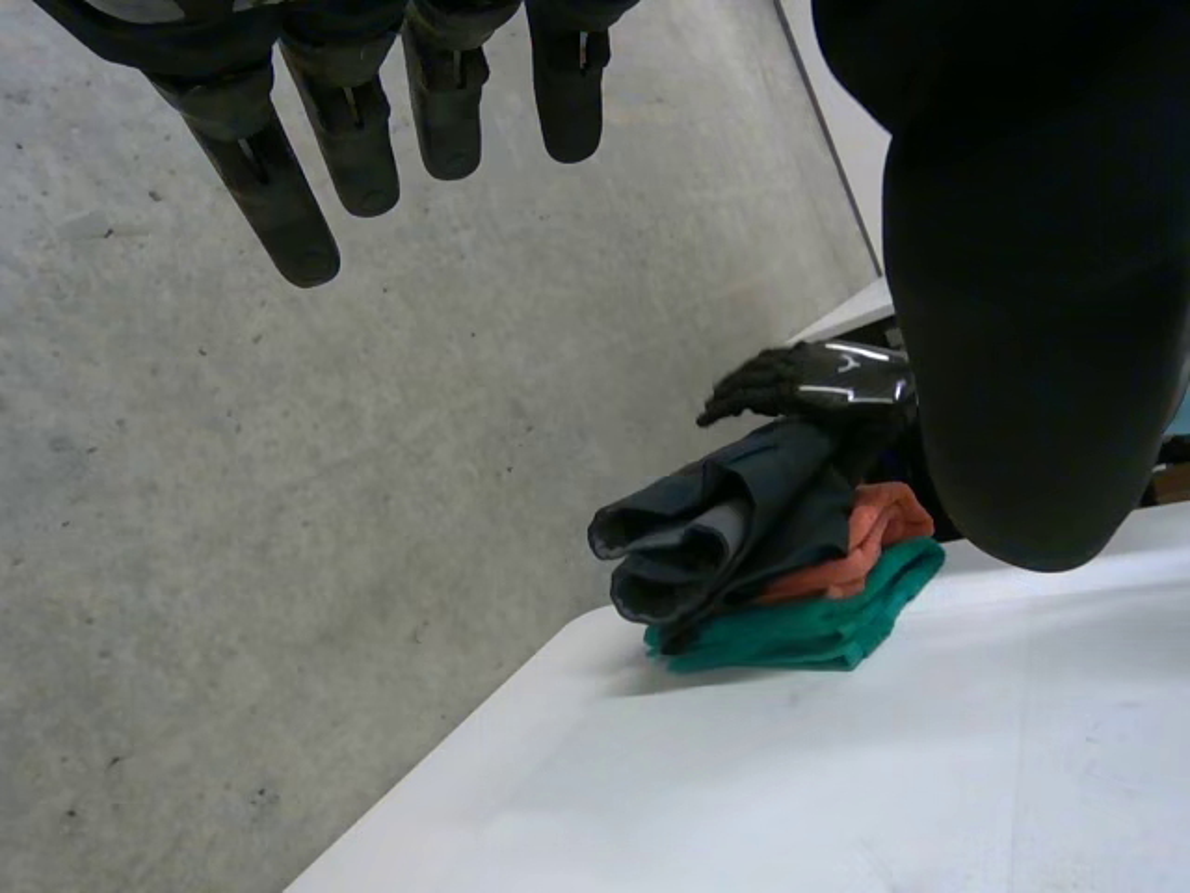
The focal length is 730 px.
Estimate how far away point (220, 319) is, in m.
0.68
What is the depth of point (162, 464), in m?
0.61
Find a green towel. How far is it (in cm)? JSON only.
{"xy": [820, 633], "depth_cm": 54.7}
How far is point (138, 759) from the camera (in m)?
0.55
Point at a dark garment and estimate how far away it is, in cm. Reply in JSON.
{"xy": [757, 510], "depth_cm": 52.3}
